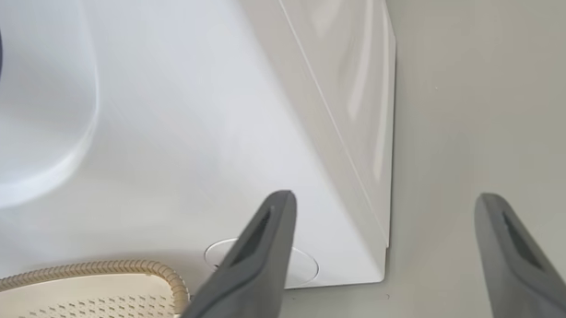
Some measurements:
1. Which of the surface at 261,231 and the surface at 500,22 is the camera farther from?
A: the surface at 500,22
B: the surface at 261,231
A
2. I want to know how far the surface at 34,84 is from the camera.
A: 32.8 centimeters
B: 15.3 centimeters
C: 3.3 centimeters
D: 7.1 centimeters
A
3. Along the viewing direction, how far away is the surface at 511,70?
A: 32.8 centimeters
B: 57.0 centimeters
B
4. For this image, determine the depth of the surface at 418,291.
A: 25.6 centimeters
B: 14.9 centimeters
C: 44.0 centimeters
C
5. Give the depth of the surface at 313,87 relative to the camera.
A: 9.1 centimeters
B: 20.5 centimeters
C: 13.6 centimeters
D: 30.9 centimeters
D
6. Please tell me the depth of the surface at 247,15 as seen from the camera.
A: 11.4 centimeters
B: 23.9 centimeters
B
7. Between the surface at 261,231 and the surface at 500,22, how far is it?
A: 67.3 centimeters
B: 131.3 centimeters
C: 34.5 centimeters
A
